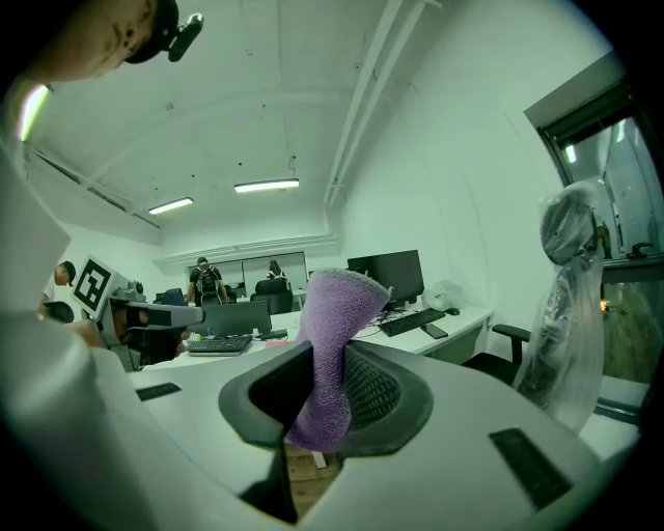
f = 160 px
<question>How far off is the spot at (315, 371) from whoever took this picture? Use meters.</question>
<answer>0.089</answer>
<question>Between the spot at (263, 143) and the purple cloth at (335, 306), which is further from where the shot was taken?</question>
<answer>spot at (263, 143)</answer>
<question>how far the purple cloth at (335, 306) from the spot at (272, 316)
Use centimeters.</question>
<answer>169.0</answer>
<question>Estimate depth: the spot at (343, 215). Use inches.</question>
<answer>148.2</answer>
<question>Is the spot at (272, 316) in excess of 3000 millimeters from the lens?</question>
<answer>Nope.</answer>
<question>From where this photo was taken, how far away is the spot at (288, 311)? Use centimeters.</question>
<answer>174.4</answer>
